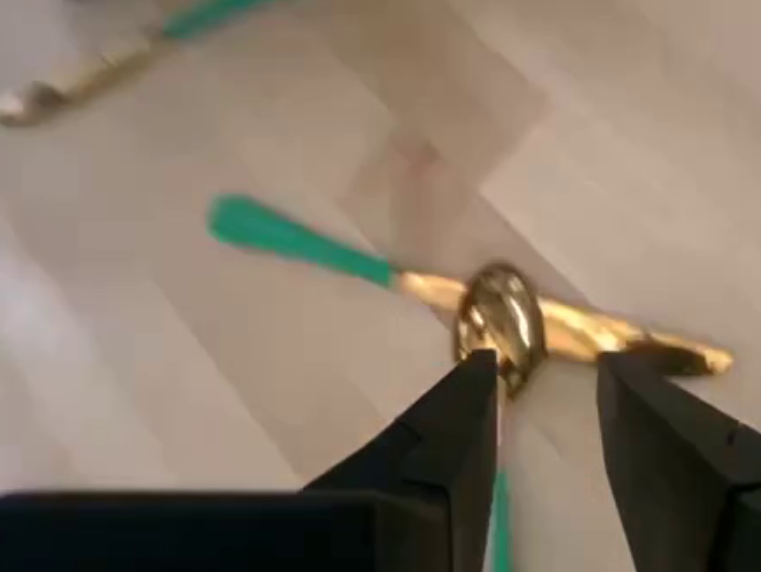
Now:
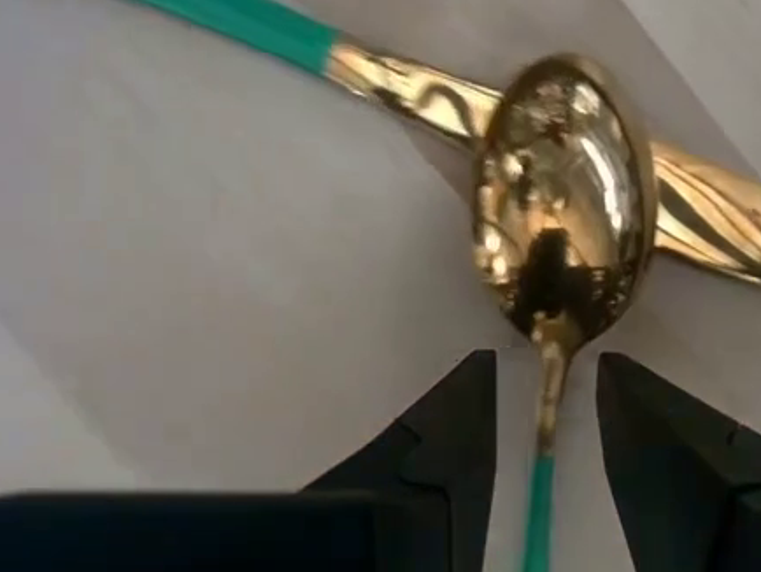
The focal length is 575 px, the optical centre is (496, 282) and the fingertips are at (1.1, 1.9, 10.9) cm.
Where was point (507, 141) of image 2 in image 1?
[472, 310]
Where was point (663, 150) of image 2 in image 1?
[550, 302]
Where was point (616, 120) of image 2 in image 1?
[524, 288]
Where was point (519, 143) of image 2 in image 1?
[481, 306]
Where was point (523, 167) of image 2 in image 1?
[482, 319]
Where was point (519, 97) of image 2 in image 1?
[479, 282]
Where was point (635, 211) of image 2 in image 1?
[527, 335]
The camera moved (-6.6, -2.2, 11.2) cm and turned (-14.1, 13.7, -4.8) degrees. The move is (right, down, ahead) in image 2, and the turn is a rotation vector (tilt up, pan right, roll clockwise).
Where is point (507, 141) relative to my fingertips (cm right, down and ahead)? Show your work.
Same point in image 1: (472, 310)
Lens distortion: small
Without the rotation = (472, 310) rotated by (14.1, -13.7, 4.8) degrees = (331, 156)
Parallax in x = 331 - 507 = -176 px
Pixels from centre = 331 - 496 = -165 px
Depth = (focal length · move right - pixels from centre · move ahead) / parallax = (575 · (-6.6) - (-165) · 11.2) / (-176) = (-3795 - (-1848)) / (-176) = -1947 / (-176) = 11.1 cm
Right of the camera = (x - centre x) · depth / focal length = (507 - 496) · 11.1 / 575 = 0.2 cm
Down from the camera = (y - centre y) · depth / focal length = (141 - 282) · 11.1 / 575 = -2.7 cm
Offset = (right, down, depth) - fingertips = (0.2, -2.7, 11.1) - (1.1, 1.9, 10.9) = (-0.9, -4.6, 0.2) cm
Between the fingers? no
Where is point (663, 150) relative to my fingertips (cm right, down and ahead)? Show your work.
Same point in image 1: (550, 302)
Lens distortion: small
Without the rotation = (550, 302) rotated by (14.1, -13.7, 4.8) degrees = (415, 156)
Parallax in x = 415 - 663 = -248 px
Pixels from centre = 415 - 496 = -81 px
Depth = (focal length · move right - pixels from centre · move ahead) / parallax = (575 · (-6.6) - (-81) · 11.2) / (-248) = (-3795 - (-907.2)) / (-248) = -2887.8 / (-248) = 11.6 cm
Right of the camera = (x - centre x) · depth / focal length = (663 - 496) · 11.6 / 575 = 3.4 cm
Down from the camera = (y - centre y) · depth / focal length = (150 - 282) · 11.6 / 575 = -2.7 cm
Offset = (right, down, depth) - fingertips = (3.4, -2.7, 11.6) - (1.1, 1.9, 10.9) = (2.3, -4.6, 0.7) cm
Between the fingers? no
